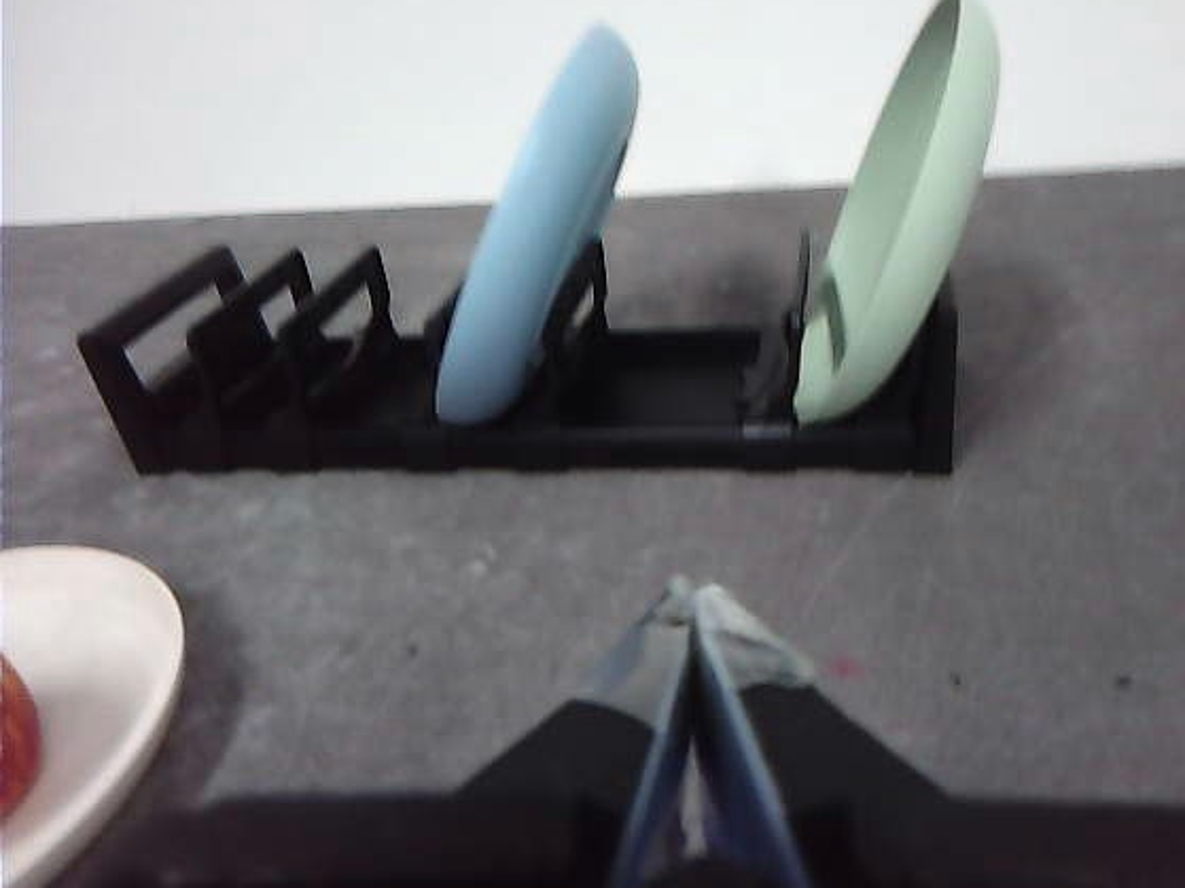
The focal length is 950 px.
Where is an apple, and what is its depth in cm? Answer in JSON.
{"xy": [22, 738], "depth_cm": 30.9}
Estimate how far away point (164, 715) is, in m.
0.321
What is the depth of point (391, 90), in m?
0.762
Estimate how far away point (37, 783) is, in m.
0.321
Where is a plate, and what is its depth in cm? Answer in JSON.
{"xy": [906, 206], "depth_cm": 33.6}
